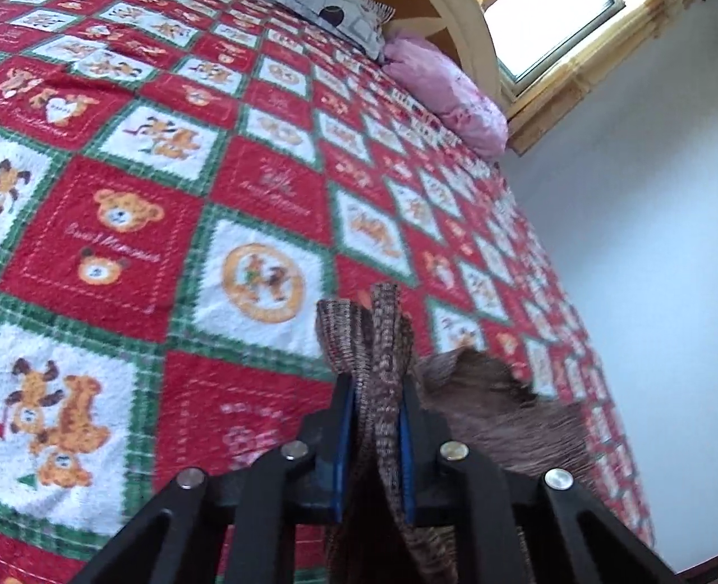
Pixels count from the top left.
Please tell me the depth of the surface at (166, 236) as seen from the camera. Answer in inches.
6
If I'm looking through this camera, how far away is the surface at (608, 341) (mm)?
1368
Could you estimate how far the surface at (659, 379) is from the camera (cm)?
107
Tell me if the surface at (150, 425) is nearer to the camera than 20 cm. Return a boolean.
True
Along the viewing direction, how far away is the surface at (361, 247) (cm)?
27
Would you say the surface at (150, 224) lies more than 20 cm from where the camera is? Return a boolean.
False
